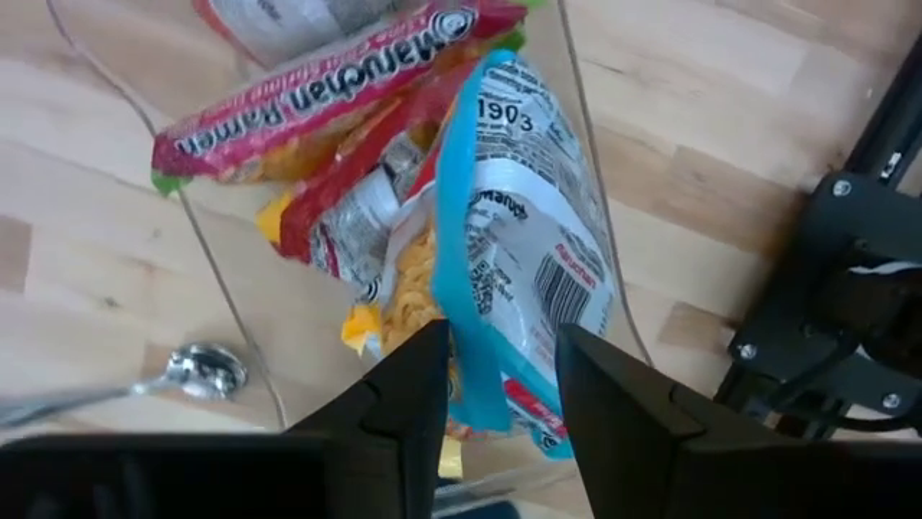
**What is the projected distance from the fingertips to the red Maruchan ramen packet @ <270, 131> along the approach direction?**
2.7 in.

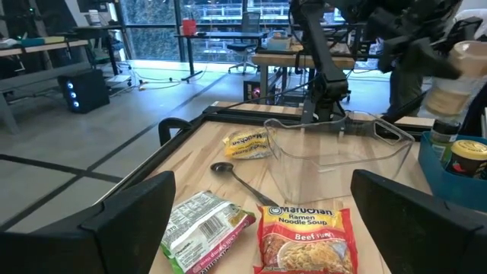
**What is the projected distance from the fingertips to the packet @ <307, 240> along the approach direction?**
6.5 in.

